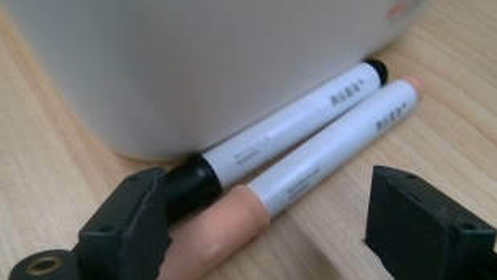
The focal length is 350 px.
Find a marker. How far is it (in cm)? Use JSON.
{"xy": [213, 169], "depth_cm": 11.7}
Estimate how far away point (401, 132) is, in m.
0.146
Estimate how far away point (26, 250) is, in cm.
11.7
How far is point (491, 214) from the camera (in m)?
0.129
